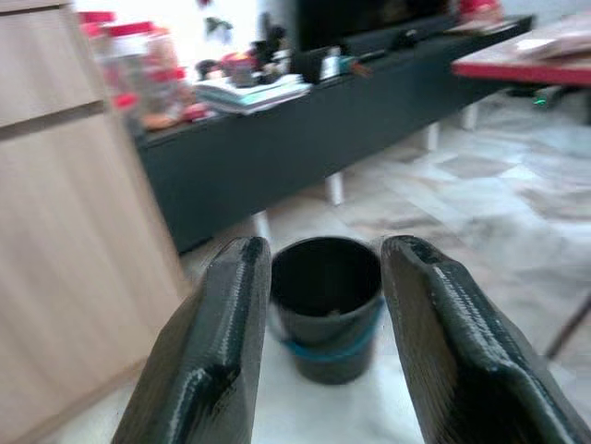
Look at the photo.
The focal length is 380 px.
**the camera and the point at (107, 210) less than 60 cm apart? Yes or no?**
No

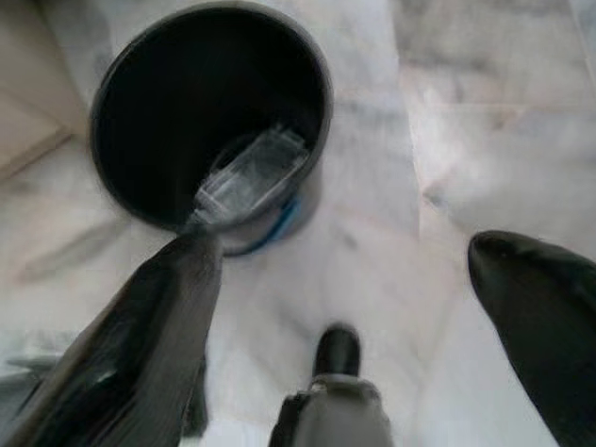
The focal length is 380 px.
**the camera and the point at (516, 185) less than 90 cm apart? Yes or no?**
Yes

